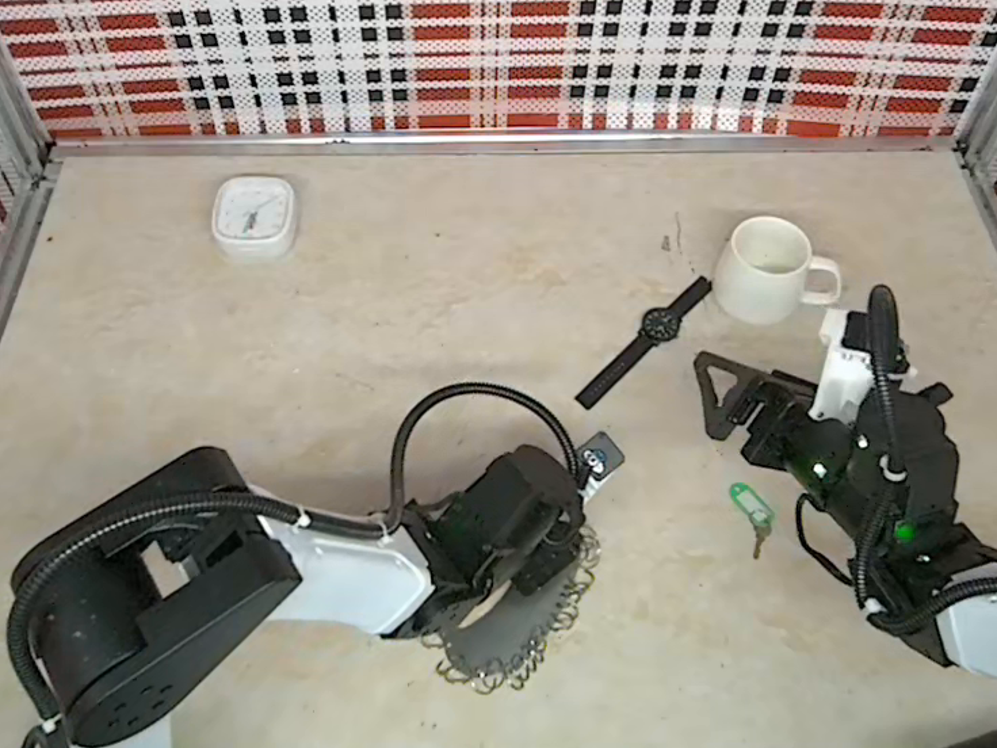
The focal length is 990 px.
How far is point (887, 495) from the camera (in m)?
0.659
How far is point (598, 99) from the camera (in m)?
1.279
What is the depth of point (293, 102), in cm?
127.5
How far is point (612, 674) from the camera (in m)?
0.846
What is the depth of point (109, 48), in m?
1.185
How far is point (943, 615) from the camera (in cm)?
62.8
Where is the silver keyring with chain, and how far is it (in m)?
(488, 661), 0.838 m
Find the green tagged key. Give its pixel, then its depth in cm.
(753, 507), 93.1 cm
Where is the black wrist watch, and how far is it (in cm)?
(659, 325), 106.5 cm
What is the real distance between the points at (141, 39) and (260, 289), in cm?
33.8
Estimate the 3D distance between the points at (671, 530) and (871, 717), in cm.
21.7
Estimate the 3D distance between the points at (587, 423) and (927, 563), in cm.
38.5
